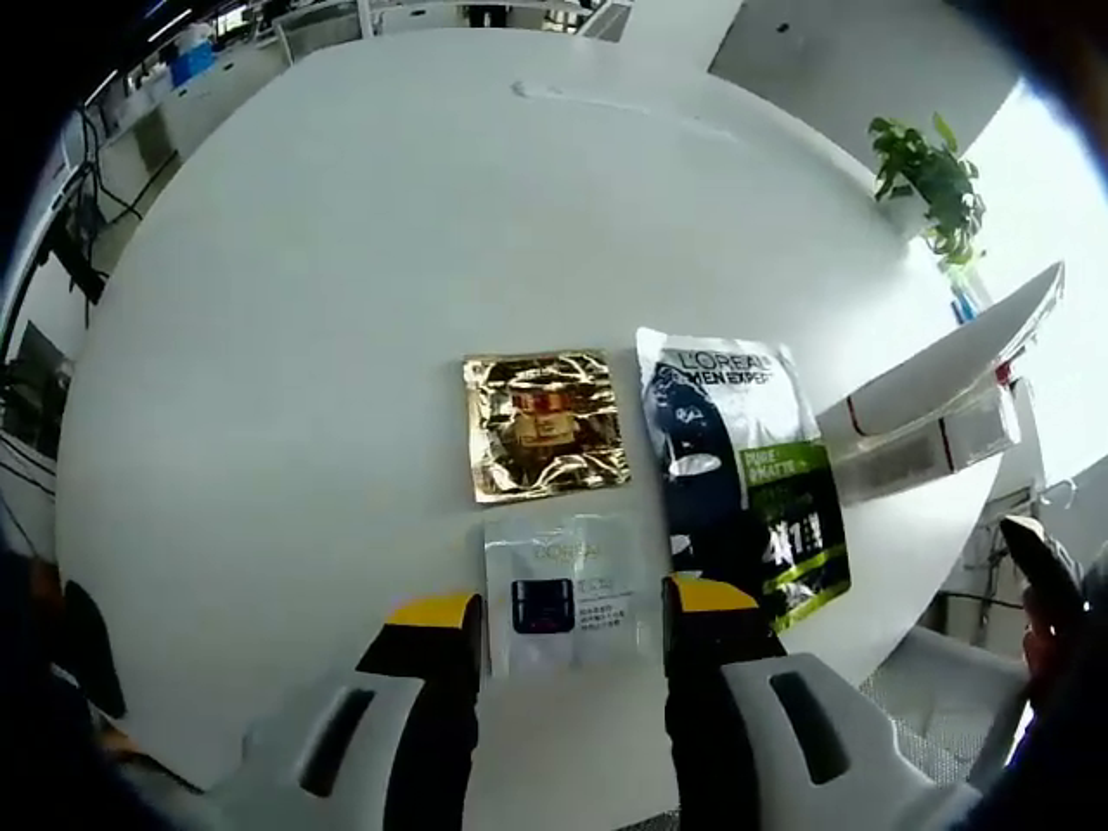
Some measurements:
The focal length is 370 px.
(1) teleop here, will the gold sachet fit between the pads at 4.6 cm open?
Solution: No.
